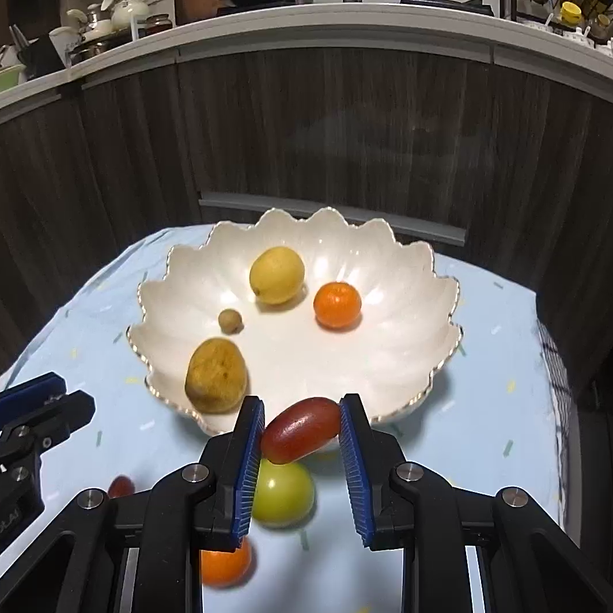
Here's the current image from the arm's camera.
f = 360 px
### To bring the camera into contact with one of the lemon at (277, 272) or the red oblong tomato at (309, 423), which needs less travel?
the red oblong tomato

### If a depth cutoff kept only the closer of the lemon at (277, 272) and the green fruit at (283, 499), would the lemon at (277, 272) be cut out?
yes

